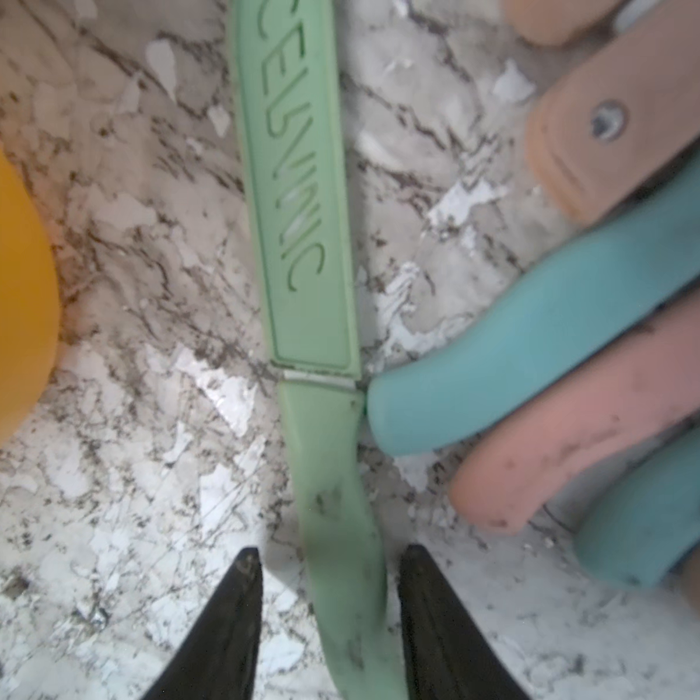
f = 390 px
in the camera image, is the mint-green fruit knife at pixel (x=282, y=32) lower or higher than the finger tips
higher
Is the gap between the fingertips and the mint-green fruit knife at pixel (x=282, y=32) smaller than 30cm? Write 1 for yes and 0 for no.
1
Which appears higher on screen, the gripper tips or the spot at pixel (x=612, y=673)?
the gripper tips
